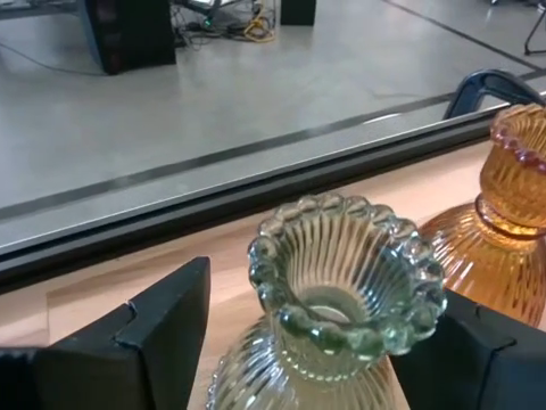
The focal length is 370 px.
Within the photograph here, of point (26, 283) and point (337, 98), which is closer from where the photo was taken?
point (26, 283)

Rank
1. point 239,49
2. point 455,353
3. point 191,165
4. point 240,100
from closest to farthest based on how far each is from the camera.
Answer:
point 455,353 < point 191,165 < point 240,100 < point 239,49

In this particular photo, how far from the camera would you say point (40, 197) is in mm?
1445

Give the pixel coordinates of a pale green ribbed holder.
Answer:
[345, 286]

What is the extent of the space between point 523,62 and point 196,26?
7.367 feet

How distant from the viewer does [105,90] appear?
2.104 meters

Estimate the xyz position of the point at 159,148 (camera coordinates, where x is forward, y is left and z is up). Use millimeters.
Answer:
(1732, 540, 267)

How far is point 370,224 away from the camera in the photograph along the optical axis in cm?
7.8

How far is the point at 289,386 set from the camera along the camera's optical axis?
3.35 inches

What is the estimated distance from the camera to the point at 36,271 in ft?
0.779

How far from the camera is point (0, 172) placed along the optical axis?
1.538 metres

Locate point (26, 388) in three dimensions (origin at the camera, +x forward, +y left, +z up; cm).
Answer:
(3.4, 2.4, -1.8)

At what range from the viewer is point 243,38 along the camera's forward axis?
8.916 ft

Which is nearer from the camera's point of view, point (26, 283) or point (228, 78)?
point (26, 283)

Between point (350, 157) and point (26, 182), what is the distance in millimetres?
1614

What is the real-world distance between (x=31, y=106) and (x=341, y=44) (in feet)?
6.898

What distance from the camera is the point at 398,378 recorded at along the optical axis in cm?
8.9

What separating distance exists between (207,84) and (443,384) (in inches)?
91.30

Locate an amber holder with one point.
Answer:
(521,205)
